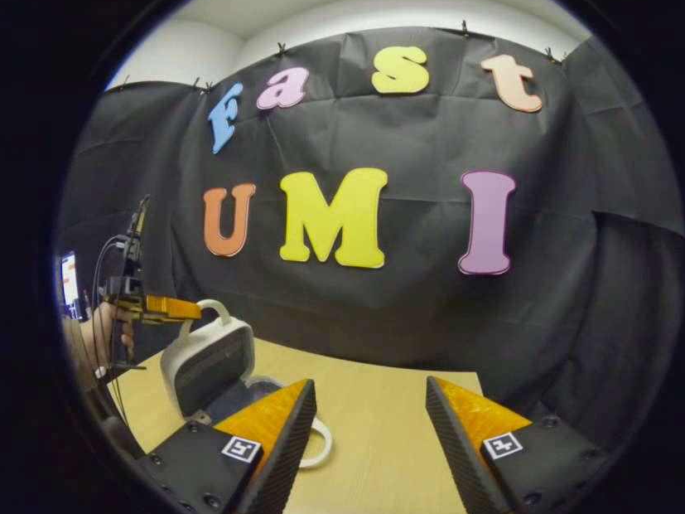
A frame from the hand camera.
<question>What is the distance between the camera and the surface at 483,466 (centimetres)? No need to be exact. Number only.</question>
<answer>5</answer>
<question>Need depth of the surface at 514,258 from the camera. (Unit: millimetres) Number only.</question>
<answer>647</answer>
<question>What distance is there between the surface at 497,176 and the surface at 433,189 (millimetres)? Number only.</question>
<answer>185</answer>
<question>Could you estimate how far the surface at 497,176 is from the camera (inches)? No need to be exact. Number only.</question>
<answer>25</answer>
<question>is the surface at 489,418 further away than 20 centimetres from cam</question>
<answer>Nope.</answer>
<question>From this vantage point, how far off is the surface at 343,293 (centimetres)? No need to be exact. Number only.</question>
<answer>81</answer>
